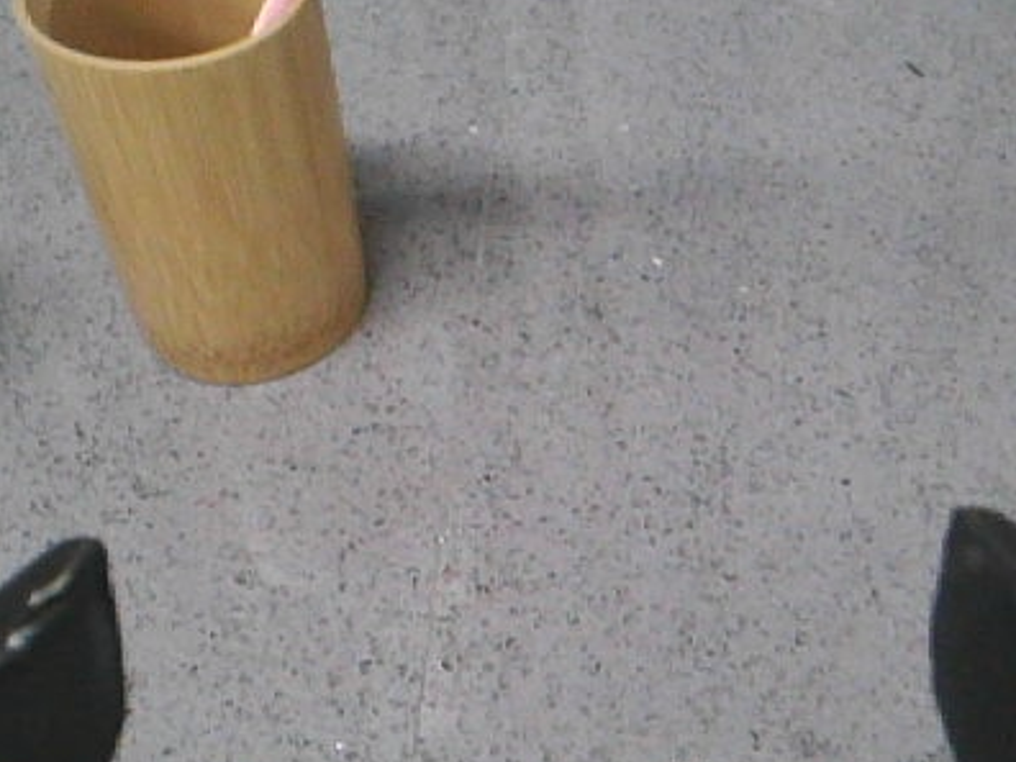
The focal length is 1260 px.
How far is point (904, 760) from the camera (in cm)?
32.3
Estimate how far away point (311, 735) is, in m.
0.330
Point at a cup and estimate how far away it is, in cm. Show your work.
Location: (203, 129)
Edge pixels: (82, 186), (333, 87)
Apparent size = √((333 − 82)² + (186 − 87)²) = 270 px
True size ≈ 7.5 cm
Distance = focal length × true size / apparent size = 1260 × 7.5 / 270 = 35.0 cm
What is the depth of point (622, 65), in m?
0.521
